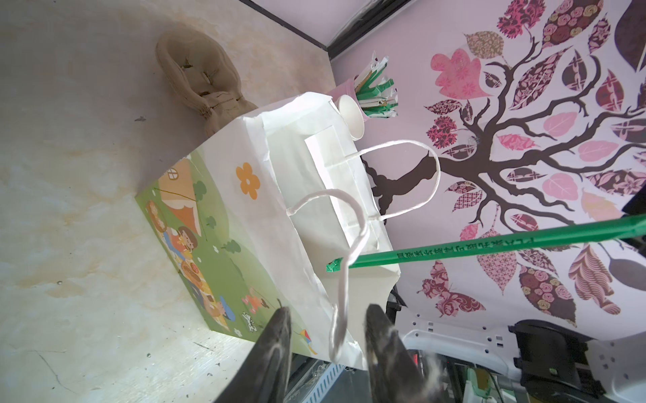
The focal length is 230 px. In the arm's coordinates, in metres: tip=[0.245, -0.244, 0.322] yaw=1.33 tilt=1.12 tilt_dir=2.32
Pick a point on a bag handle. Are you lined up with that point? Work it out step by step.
Bag handle: pixel (339, 316)
Spot straight below the gripper: (324, 322)
Error right in the picture ≈ 0.000 m
Error up in the picture ≈ 0.002 m
Picture right, in the arm's axes = (cos(yaw), sin(yaw)) = (cos(1.33), sin(1.33)) = (0.238, 0.971)
Picture up, in the arm's axes = (-sin(yaw), cos(yaw)) = (-0.971, 0.238)
Move = error right × picture right + error up × picture up = 0.000 × (0.238, 0.971) + 0.002 × (-0.971, 0.238) = (-0.002, 0.000) m
New position = tip + move = (0.245, -0.244) + (-0.002, 0.000) = (0.243, -0.244) m
Length of the move = √((-0.002)² + 0.000²) = 0.002 m
Lined up (within 0.02 m)? 0.002 < 0.02, so yes
